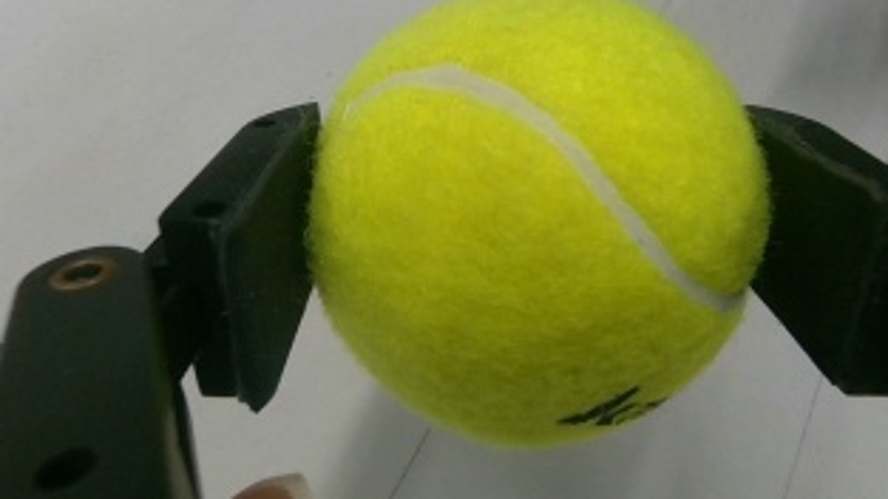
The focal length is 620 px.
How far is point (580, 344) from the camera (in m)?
0.079
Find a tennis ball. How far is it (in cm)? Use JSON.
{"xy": [540, 202], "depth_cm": 7.6}
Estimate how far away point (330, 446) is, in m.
0.152
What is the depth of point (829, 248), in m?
0.085
